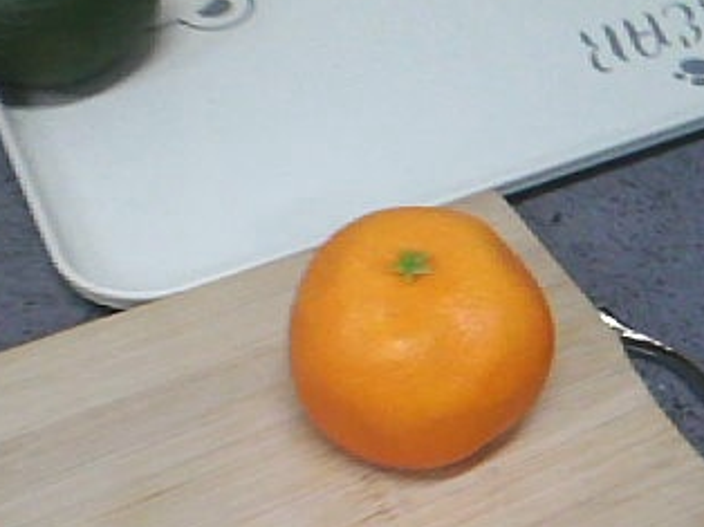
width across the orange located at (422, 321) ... 7 centimetres
